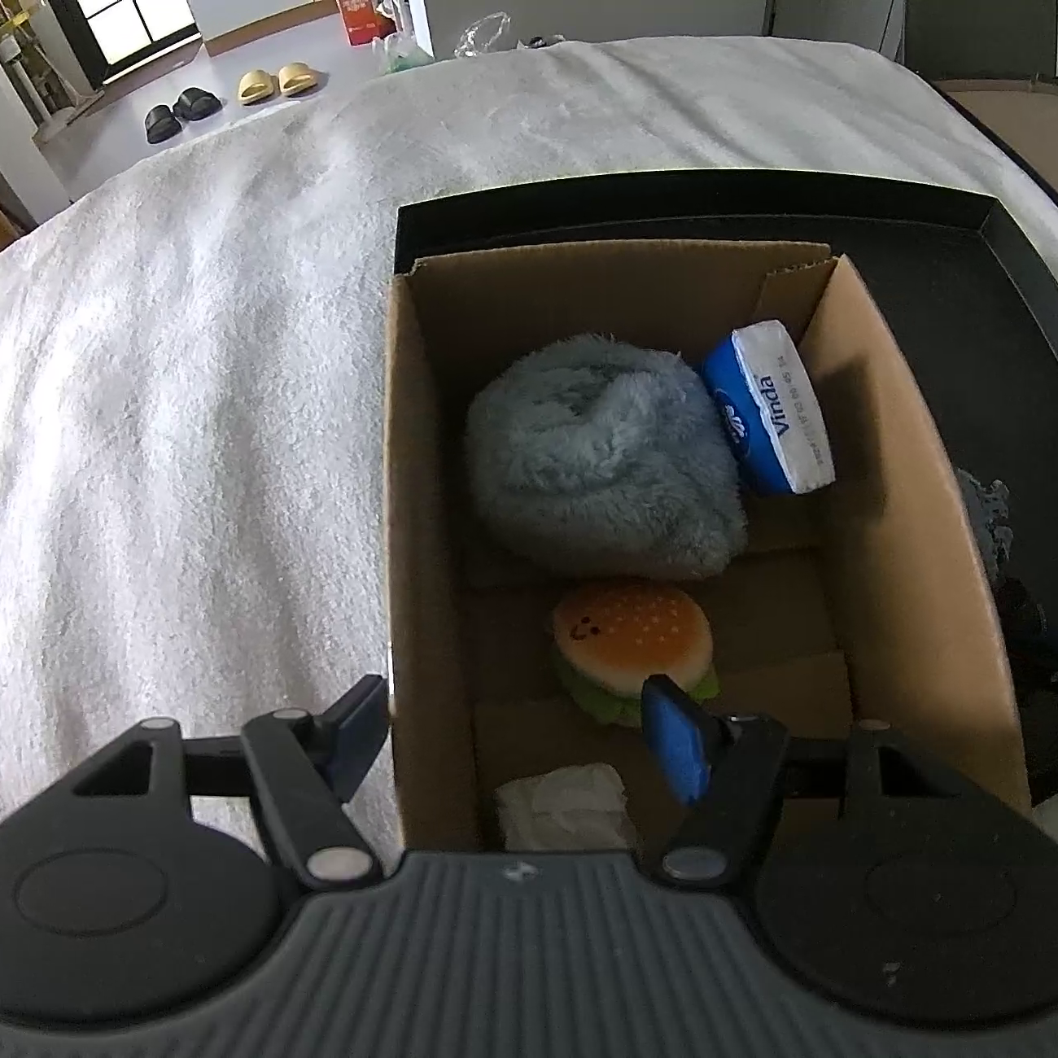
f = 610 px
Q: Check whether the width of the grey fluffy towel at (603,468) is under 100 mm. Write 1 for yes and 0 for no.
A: 1
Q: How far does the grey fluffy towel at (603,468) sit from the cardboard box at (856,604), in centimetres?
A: Around 11.2 cm.
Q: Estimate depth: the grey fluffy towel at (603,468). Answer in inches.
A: Close to 6.3 in.
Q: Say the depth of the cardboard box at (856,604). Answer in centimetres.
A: 19.2 cm or so.
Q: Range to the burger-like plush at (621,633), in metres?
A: The depth is 0.179 m.
